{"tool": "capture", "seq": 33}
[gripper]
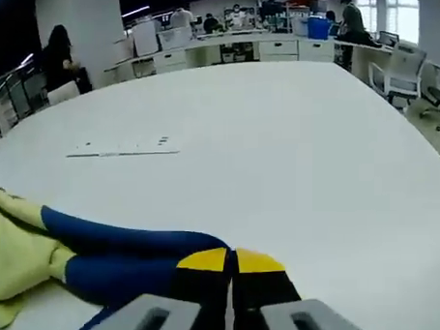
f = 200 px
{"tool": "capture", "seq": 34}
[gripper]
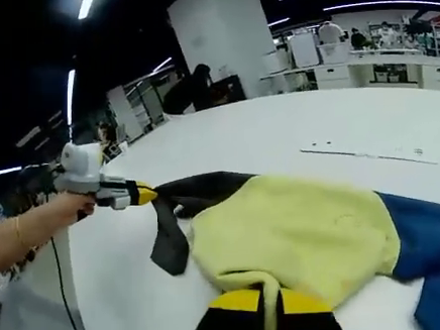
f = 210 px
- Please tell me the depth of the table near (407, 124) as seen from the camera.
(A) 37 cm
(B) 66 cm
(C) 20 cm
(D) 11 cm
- (A) 37 cm
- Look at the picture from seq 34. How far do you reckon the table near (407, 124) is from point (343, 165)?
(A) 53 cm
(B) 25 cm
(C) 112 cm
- (B) 25 cm
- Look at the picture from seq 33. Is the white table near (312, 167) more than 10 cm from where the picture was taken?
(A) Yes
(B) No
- (A) Yes
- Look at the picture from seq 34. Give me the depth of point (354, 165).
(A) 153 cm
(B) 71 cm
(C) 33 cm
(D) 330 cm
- (C) 33 cm
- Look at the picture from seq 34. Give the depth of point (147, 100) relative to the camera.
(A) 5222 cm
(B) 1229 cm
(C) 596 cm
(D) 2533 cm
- (C) 596 cm
